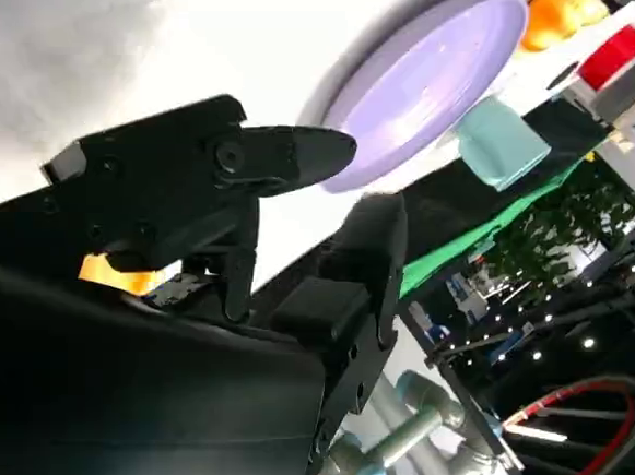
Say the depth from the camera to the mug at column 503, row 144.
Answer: around 49.1cm
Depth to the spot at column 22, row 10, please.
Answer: around 13.3cm
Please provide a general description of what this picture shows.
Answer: The picture shows a black robotic gripper above a white surface holding a lavender plate, a pale mint-green cup and some orange and red objects, with a robotic arm and a dark room with lights in the background.
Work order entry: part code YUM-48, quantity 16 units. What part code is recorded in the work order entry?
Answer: The recorded part code is YUM-48.
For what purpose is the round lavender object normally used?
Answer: It is a plate, which is normally used for holding or serving food.
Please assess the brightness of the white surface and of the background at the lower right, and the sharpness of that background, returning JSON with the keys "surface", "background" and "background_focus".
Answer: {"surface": "very bright", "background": "mostly dark with small bright lights", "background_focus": "somewhat blurry"}
